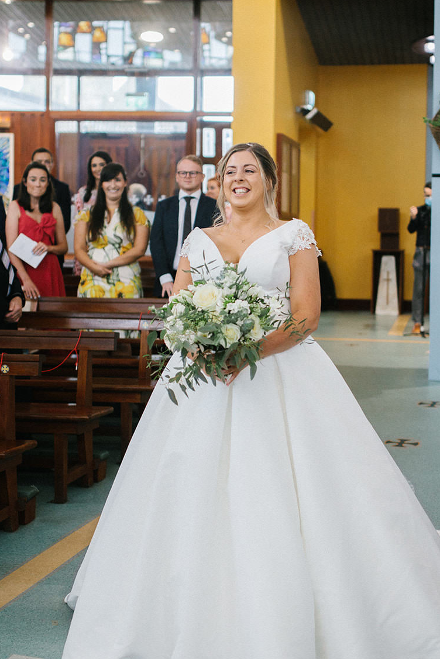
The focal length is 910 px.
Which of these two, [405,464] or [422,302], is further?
[422,302]

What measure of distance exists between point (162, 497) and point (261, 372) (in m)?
0.46

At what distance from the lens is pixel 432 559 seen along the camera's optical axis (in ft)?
8.54

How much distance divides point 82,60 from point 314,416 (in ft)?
35.9

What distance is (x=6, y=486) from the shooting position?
3909mm

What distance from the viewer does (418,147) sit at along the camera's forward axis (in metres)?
15.4

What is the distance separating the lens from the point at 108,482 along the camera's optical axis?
4.79 metres

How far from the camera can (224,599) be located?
2398mm

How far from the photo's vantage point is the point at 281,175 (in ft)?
40.1

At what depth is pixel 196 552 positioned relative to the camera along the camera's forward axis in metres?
2.41

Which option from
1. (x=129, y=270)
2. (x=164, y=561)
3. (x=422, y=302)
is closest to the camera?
(x=164, y=561)

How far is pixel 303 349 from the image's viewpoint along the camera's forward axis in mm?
2773

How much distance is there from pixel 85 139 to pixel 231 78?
2183mm

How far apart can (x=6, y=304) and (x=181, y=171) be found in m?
1.78

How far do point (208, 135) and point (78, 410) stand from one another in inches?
337

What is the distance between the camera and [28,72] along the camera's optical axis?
499 inches

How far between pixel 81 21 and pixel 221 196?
10.6m

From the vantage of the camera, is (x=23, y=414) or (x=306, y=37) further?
(x=306, y=37)

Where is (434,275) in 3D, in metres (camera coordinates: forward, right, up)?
(8.05, 1.90, 0.48)

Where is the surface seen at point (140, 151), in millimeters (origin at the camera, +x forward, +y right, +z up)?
(12646, -1102, 2463)

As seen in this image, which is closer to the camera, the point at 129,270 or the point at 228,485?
the point at 228,485

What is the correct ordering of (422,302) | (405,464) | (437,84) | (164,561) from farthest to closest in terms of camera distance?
(422,302), (437,84), (405,464), (164,561)

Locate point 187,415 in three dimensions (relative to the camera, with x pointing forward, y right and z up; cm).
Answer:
(262, -9, -25)
